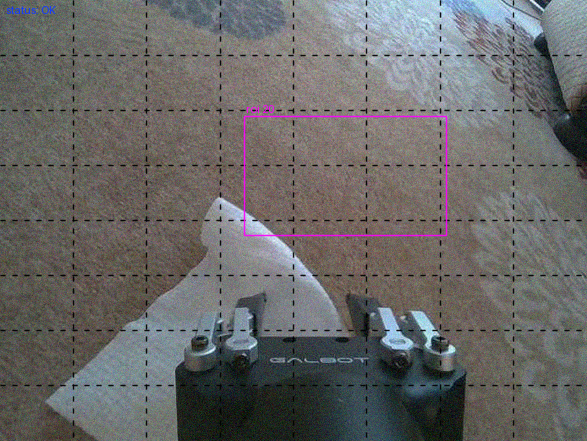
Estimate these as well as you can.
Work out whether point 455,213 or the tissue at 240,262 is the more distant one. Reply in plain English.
Point 455,213 is farther.
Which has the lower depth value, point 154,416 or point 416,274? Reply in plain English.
Point 154,416.
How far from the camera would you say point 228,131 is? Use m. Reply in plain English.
The depth is 0.336 metres.
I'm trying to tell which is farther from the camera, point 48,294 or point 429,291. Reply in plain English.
Point 429,291.
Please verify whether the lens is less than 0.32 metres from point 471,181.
Nope.
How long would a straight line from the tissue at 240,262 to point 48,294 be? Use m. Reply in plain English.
It comes to 0.112 metres.
